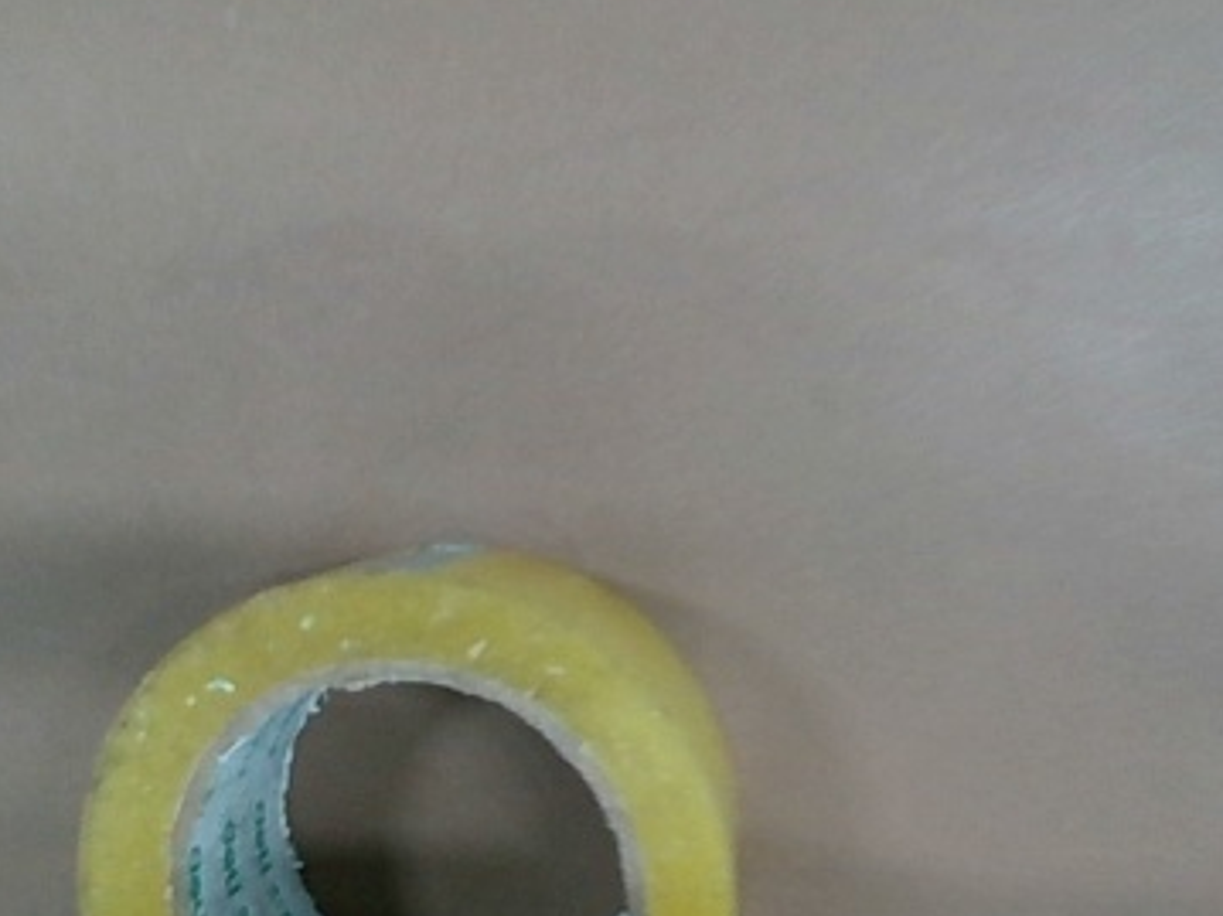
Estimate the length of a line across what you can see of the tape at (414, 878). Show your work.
True size ≈ 10.9 cm
Endpoints: (80, 878), (734, 878)
Apparent size = 734 - 80 = 654 px
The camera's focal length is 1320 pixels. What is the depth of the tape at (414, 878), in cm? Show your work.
Distance from the camera = focal length × true size / apparent size = 1320 × 10.9 / 654 = 22.0 cm
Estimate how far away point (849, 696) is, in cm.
25.9
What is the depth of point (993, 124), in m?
0.25
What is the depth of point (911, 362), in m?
0.25
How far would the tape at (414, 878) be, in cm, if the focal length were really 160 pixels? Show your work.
Distance from the camera = focal length × true size / apparent size = 160 × 10.9 / 654 = 2.7 cm
